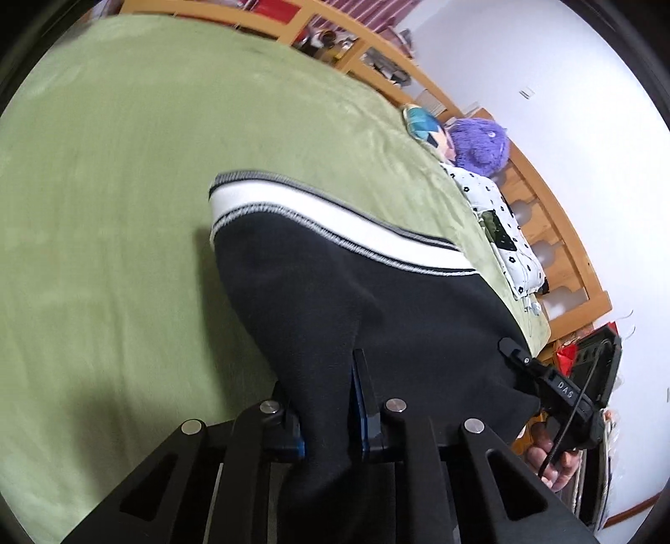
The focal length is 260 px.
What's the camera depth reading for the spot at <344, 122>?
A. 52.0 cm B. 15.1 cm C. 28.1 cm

A

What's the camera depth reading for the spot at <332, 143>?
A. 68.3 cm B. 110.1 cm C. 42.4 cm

C

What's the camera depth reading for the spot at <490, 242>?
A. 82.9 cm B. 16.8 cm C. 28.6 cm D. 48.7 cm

A

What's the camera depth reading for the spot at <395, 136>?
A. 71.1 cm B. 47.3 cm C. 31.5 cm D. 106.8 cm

A

